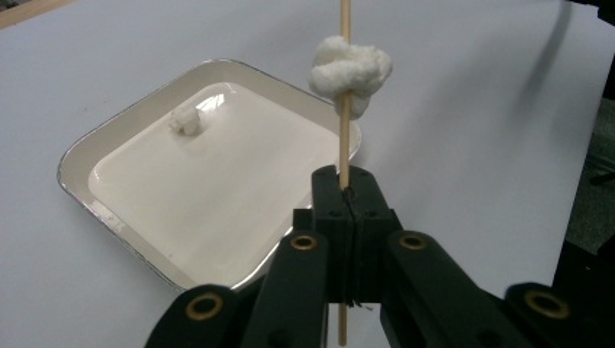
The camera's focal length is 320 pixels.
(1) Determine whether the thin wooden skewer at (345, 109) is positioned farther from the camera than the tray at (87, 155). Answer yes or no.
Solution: no
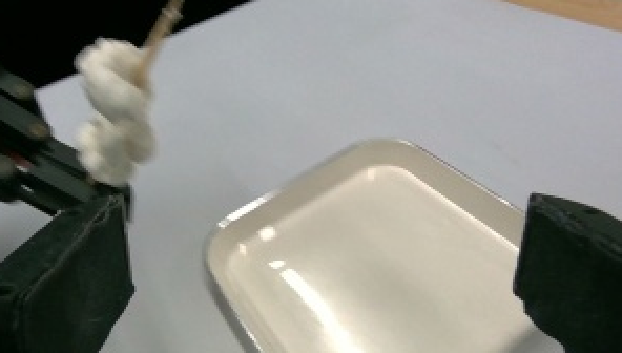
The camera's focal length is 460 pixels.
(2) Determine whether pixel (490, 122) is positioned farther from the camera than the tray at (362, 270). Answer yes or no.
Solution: yes
